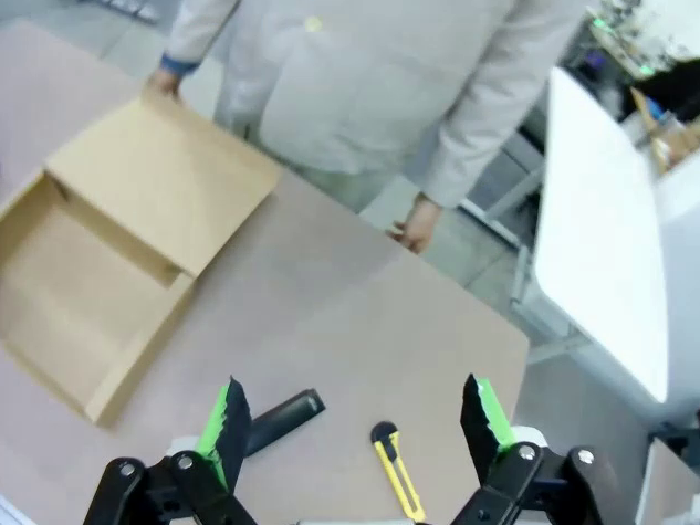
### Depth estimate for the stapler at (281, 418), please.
about 39.7 cm

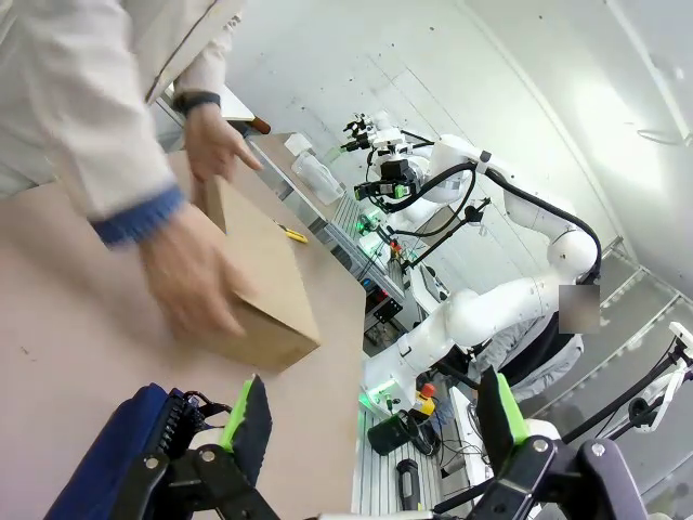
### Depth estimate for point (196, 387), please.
about 42.2 cm

